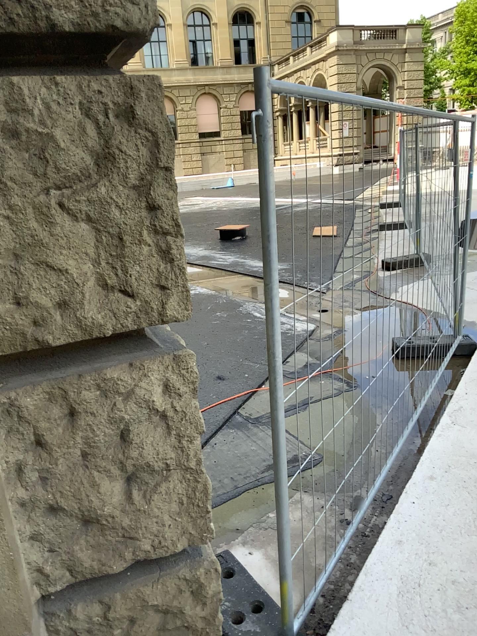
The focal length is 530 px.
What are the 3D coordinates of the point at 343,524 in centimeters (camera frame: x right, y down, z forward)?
(52, 104, 265)

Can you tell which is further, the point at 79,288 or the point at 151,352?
the point at 151,352

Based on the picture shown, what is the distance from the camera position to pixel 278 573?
1810mm

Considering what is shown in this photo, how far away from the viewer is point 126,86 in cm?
89

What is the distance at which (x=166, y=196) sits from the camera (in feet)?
3.08

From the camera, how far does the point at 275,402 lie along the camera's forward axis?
5.19ft

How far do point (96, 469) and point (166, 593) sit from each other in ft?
1.17

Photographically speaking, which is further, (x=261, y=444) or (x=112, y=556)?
(x=261, y=444)

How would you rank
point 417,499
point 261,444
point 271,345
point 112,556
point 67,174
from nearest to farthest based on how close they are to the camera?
point 67,174 → point 112,556 → point 271,345 → point 417,499 → point 261,444

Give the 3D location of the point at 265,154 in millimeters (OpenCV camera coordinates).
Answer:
(68, -415, 1355)

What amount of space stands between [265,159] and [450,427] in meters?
2.38

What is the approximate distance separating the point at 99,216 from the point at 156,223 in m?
0.10

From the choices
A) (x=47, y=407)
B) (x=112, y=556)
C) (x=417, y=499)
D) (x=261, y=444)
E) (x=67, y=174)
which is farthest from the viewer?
(x=261, y=444)

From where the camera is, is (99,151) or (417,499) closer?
(99,151)

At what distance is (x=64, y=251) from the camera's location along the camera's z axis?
0.91 metres

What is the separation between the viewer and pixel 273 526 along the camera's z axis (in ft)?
8.50

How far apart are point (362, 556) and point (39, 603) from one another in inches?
63.5

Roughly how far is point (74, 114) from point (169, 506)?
0.79m

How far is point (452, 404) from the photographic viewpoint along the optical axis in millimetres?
3500

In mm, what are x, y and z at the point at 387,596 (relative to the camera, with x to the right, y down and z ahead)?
(524, 992, 1873)

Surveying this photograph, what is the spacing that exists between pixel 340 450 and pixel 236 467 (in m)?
0.64

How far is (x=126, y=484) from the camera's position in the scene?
42.2 inches

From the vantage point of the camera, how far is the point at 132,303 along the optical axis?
3.21 feet
